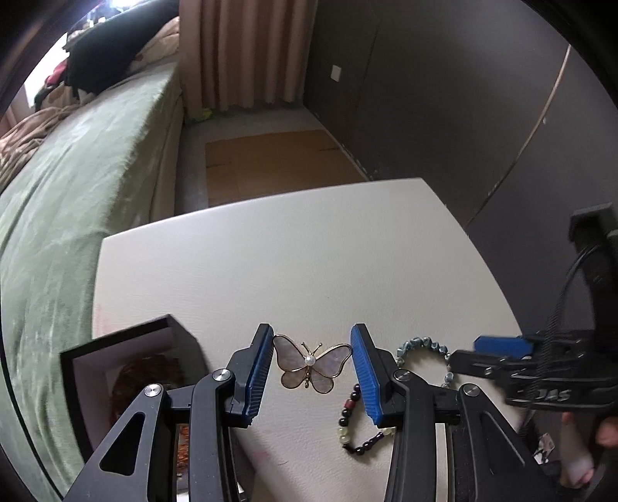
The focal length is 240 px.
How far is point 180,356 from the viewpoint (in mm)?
106

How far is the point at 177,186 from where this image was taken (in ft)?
2.833

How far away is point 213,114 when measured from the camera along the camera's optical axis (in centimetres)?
119.9

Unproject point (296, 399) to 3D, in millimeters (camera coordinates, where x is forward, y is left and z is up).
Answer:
(156, 11, -96)

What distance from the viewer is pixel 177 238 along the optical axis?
0.695 feet

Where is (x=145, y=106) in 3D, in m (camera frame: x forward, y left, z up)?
(0.430, 0.469, 0.458)

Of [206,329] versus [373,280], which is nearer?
[206,329]

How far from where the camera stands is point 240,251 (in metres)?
0.214

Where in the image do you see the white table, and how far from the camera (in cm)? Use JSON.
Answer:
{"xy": [270, 251], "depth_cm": 21.8}

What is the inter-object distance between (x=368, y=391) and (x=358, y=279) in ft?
0.465

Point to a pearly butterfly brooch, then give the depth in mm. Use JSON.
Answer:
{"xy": [309, 369], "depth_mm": 115}

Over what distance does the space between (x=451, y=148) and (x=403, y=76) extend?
1.114 ft

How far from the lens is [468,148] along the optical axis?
1.627ft

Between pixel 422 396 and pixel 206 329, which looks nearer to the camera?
pixel 422 396

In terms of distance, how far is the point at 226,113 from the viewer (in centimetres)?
124.9

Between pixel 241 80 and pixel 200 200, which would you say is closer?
pixel 200 200

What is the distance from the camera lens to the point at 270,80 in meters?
1.117

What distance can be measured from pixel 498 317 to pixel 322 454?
0.766 ft

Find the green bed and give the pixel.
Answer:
[77, 174]

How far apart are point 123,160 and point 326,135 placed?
3.718ft

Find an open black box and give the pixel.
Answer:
[115, 367]
